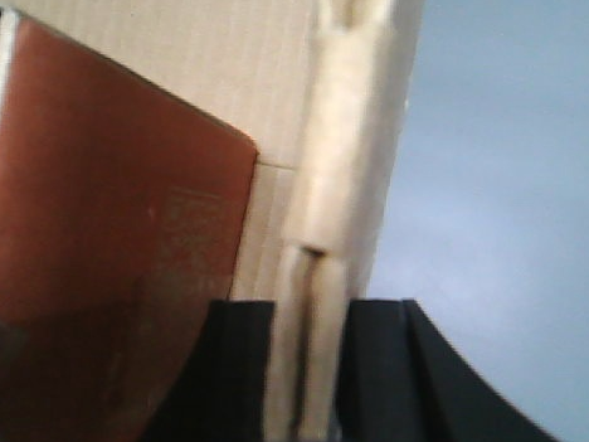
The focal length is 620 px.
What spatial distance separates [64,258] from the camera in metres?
0.147

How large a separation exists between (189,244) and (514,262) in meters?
0.952

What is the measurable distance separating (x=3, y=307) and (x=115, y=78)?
5.8 cm

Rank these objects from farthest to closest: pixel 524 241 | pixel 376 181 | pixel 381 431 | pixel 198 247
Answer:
pixel 524 241
pixel 198 247
pixel 376 181
pixel 381 431

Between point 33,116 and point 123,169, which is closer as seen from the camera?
point 33,116

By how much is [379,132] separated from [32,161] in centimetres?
7.5

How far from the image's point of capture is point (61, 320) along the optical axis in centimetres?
15.3

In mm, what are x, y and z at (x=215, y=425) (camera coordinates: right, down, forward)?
(-10, 26, 83)

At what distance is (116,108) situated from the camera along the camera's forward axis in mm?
155

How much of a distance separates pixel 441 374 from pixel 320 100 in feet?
0.139

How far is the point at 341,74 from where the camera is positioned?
0.295 ft

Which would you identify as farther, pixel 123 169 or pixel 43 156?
pixel 123 169

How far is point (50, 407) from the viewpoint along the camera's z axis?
15.6 cm

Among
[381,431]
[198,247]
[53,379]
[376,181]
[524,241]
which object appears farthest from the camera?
[524,241]

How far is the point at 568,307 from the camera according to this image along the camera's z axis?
41.51 inches

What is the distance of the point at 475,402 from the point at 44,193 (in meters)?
0.099

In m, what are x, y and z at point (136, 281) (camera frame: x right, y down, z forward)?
(-0.046, 0.017, 0.183)

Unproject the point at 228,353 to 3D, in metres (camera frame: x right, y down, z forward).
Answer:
(-0.010, 0.020, 0.095)

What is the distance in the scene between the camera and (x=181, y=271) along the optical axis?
210mm

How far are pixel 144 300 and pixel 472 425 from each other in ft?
0.442

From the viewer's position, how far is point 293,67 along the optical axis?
0.837 feet

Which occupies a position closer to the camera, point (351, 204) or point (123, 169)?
point (351, 204)

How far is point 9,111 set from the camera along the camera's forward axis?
0.127 metres
